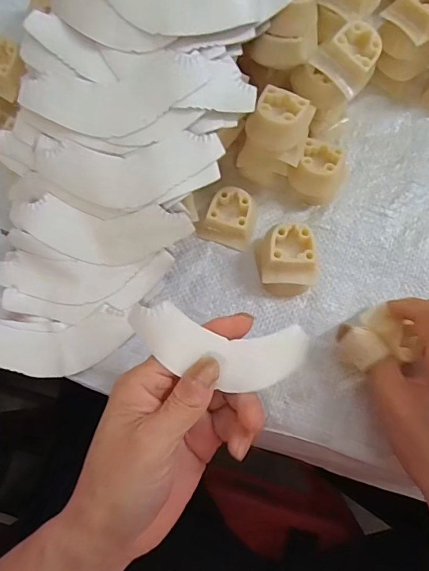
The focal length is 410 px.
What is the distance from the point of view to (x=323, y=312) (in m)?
0.29

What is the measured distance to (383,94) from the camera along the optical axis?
34.2cm

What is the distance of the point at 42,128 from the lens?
258 mm

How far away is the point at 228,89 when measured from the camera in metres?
0.24

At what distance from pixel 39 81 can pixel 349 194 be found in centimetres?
22.7

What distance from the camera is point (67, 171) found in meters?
0.26

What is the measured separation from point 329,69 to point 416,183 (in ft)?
0.37

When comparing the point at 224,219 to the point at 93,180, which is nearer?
the point at 93,180

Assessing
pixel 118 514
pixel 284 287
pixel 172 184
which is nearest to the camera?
pixel 118 514

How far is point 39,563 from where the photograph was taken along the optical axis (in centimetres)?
20.1

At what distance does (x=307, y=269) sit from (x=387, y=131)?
15.1 cm

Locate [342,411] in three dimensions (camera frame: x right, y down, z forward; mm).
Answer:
(86, 85, 271)

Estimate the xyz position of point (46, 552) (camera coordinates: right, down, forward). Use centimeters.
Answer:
(-8.2, 13.1, 19.9)

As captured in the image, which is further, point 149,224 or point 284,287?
point 284,287

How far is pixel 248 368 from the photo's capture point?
226 mm

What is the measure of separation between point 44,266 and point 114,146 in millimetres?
93

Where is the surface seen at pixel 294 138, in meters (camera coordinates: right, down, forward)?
(0.053, -0.098, 0.273)

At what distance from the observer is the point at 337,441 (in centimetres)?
26.8

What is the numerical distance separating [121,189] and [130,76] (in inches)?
2.61

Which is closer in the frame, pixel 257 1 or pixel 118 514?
pixel 118 514

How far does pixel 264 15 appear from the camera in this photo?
25.0cm

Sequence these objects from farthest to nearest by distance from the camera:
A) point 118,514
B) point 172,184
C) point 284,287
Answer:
point 284,287, point 172,184, point 118,514

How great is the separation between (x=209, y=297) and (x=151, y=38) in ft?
0.54
